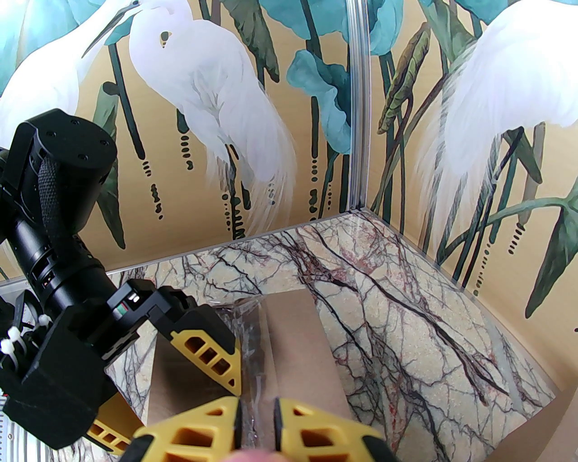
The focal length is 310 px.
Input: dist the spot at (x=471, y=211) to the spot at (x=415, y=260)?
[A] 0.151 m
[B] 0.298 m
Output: [A]
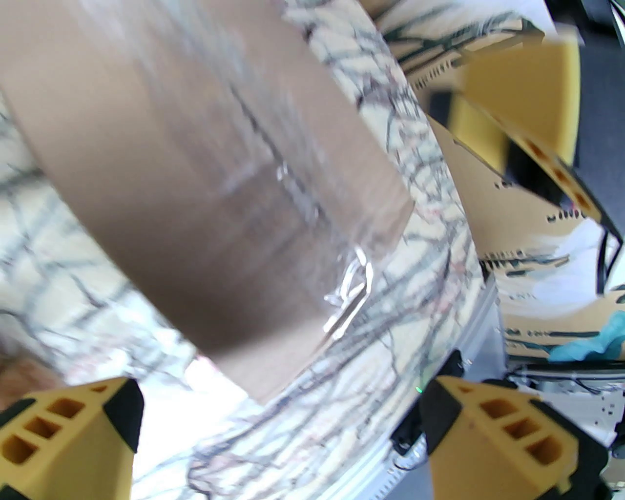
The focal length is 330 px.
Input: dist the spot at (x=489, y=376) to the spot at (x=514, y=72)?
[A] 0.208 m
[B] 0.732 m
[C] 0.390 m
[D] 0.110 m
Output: [B]
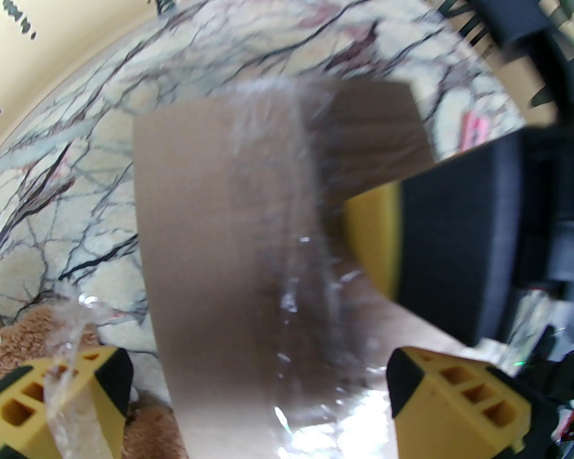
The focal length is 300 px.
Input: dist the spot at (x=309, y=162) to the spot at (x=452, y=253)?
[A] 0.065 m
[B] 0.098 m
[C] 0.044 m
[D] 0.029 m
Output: [A]
